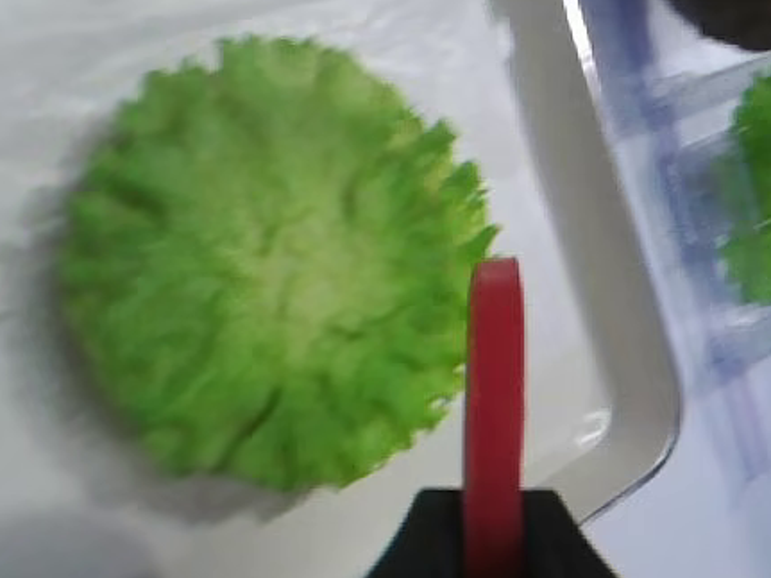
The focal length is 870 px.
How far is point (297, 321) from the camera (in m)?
0.229
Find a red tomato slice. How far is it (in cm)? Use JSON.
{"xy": [494, 394], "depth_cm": 10.2}
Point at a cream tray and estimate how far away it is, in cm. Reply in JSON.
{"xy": [626, 357], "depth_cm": 31.0}
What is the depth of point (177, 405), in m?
0.208
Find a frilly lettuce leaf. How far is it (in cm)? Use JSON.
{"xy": [267, 269], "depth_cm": 22.5}
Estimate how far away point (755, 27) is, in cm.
30.0
